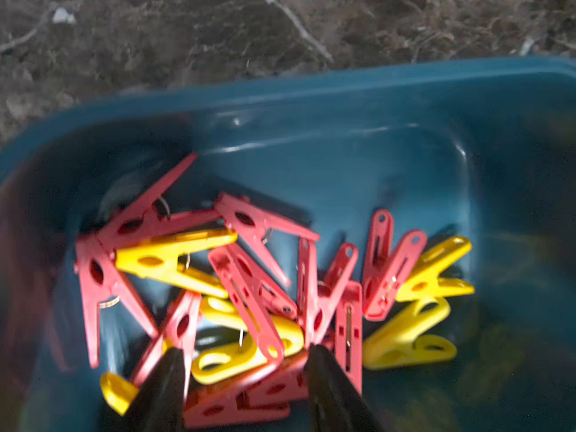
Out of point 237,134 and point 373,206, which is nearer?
point 237,134

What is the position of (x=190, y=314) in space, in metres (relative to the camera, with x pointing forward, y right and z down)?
(0.142, -0.048, 0.044)

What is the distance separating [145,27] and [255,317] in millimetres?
137

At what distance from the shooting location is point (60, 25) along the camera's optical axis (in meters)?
0.111

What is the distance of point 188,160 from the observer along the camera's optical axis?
0.442ft

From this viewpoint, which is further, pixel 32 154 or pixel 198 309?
pixel 198 309

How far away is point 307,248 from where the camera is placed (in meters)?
0.163

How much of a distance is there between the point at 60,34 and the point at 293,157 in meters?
0.119

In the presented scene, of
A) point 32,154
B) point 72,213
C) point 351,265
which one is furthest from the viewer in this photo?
point 351,265

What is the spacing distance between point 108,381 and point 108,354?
2.1 centimetres

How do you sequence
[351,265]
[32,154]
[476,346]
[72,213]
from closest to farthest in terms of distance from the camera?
[32,154] < [72,213] < [351,265] < [476,346]

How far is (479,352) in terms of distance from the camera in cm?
20.9

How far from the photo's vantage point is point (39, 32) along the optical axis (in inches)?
4.26

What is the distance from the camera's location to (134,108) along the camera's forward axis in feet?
0.232

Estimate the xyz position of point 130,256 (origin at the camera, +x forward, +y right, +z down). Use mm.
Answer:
(127, -71, 17)

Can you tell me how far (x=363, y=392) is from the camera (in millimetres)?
189

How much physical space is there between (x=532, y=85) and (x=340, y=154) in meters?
0.078

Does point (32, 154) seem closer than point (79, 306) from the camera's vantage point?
Yes

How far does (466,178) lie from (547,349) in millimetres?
91

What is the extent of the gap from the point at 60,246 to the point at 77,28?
8.9 centimetres

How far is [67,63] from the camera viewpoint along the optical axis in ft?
0.375

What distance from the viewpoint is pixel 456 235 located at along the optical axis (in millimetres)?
207

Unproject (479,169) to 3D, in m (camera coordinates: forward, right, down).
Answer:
(0.195, 0.110, -0.027)
